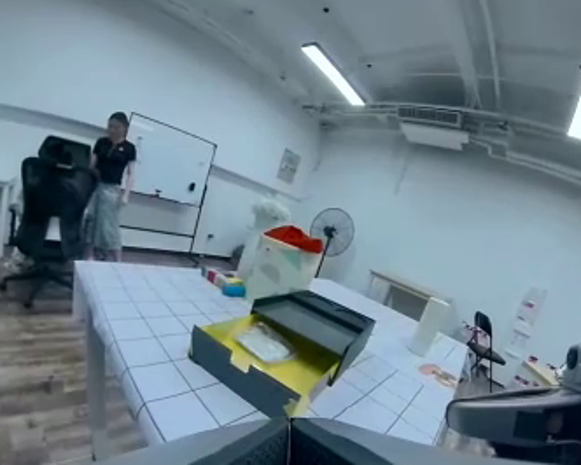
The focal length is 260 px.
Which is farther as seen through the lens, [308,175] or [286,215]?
[308,175]

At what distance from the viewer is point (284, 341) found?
1.498ft

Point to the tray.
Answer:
(242, 362)

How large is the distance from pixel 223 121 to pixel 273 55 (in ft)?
4.002

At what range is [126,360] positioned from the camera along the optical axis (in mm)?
299

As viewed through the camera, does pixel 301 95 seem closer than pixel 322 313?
No

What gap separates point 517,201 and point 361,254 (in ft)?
8.139

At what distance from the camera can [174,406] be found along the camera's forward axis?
0.250 m

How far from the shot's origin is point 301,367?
1.371 ft

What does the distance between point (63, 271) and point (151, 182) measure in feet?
5.411

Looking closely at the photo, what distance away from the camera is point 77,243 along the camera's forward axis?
5.169 feet

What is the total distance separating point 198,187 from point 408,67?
3255mm

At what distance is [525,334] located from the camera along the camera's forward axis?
8.370 ft

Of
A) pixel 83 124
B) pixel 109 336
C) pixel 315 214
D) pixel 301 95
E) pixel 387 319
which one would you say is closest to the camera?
pixel 109 336

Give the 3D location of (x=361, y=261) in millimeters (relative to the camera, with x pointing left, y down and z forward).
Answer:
(-1186, 462, 4330)

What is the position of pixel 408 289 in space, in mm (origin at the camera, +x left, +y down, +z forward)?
(-1491, 675, 3107)

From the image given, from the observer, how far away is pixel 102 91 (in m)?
2.576

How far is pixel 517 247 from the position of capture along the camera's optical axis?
2956 millimetres
